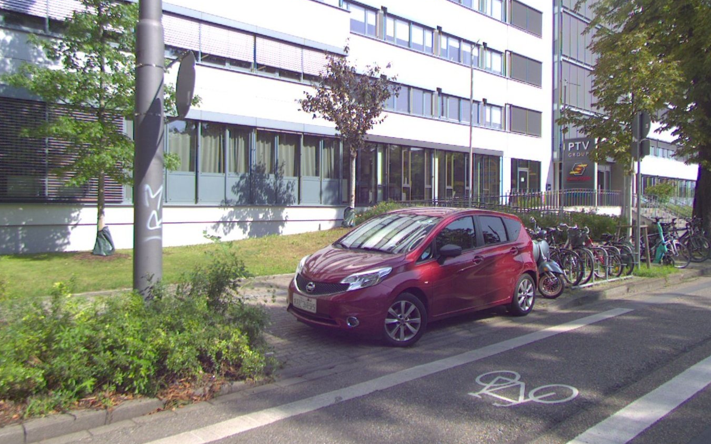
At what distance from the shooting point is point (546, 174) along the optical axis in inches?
1339

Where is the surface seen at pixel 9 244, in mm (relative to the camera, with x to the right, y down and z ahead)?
(-8749, 559, 12764)

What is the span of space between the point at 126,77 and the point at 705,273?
1399 centimetres

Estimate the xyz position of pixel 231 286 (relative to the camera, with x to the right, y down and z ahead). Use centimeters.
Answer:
(-217, 110, 911)

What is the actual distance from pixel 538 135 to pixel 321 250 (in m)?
29.8

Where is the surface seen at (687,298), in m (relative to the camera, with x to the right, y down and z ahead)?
(5.44, 1.19, 8.97)

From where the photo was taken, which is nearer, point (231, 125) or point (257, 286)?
point (257, 286)

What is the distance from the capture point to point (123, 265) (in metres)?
10.4

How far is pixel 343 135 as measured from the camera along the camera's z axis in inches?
639

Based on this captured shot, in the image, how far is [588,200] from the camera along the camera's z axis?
28.9 meters

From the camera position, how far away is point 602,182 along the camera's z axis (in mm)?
33448

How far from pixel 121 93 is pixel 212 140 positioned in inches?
189

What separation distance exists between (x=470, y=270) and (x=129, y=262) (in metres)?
7.44

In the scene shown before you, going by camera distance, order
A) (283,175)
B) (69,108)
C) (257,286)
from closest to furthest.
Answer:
(257,286)
(69,108)
(283,175)

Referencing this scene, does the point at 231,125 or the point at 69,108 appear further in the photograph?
the point at 231,125

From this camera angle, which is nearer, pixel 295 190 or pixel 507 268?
pixel 507 268

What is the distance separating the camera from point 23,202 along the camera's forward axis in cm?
1285

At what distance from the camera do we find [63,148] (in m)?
12.5

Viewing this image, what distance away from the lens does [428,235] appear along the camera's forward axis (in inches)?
252

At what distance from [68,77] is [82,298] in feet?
17.0

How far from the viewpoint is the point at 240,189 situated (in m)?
17.3

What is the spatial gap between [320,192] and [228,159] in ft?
13.2

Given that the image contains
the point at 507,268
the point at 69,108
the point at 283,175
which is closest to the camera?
the point at 507,268
